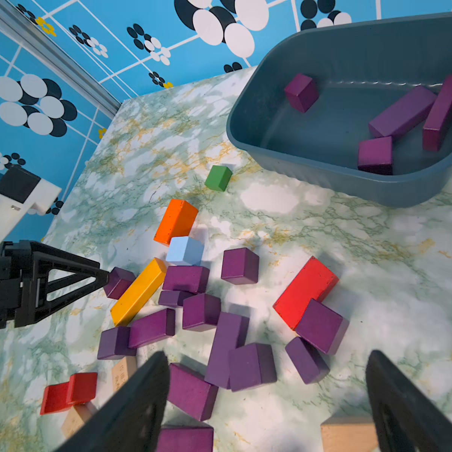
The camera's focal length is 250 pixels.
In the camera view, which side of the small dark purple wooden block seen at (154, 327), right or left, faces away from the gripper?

left

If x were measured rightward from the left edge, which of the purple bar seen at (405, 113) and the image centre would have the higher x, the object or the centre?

the object

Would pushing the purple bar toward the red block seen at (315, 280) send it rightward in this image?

no

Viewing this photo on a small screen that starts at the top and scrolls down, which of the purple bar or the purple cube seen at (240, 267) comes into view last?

the purple cube

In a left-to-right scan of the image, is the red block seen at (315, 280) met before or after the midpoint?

after

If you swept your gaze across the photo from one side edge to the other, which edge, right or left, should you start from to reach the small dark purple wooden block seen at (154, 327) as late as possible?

right

